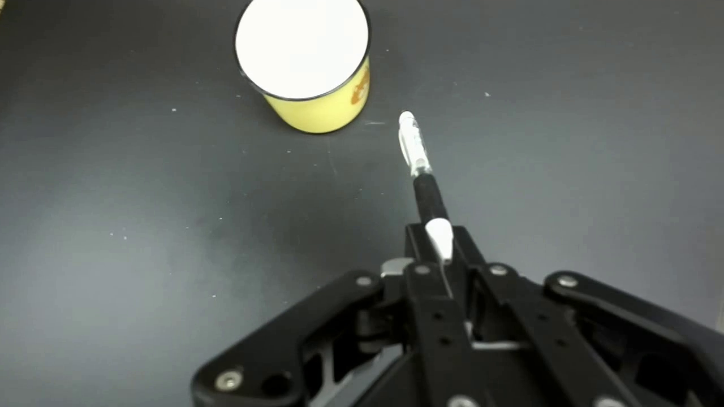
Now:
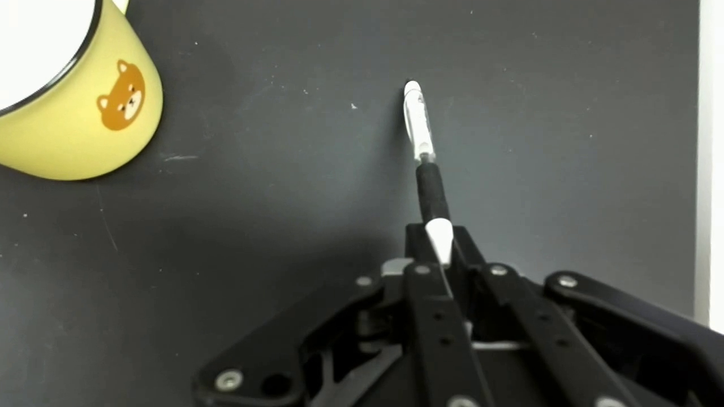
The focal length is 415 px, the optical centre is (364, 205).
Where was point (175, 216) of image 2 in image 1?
[370, 158]
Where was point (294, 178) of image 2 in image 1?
[444, 140]
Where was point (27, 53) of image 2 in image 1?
[334, 64]
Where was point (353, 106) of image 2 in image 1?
[486, 94]
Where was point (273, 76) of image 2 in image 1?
[435, 73]
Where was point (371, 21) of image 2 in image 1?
[504, 35]
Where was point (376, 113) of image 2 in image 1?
[502, 101]
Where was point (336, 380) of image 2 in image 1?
on the gripper
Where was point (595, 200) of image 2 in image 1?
[661, 172]
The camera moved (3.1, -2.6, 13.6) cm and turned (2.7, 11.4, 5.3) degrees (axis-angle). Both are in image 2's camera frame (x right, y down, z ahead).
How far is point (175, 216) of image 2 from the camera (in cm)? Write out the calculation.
Match in image 1: (370, 158)
Lens distortion: small
Without the rotation = (370, 158) rotated by (-2.7, -11.4, -5.3) degrees = (283, 181)
Disparity in x = 283 - 175 = 108 px
Pixels from centre = 283 - 364 = -81 px
Depth = (focal length × move right - pixels from centre × move ahead) / disparity = (415 × 3.1 - (-81) × 13.6) / 108 = (1286.5 - (-1101.6)) / 108 = 2388.1 / 108 = 22.1 cm
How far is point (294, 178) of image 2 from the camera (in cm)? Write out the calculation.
Match in image 1: (444, 140)
Lens distortion: small
Without the rotation = (444, 140) rotated by (-2.7, -11.4, -5.3) degrees = (355, 158)
Disparity in x = 355 - 294 = 61 px
Pixels from centre = 355 - 364 = -9 px
Depth = (focal length × move right - pixels from centre × move ahead) / disparity = (415 × 3.1 - (-9) × 13.6) / 61 = (1286.5 - (-122.4)) / 61 = 1408.9 / 61 = 23.1 cm
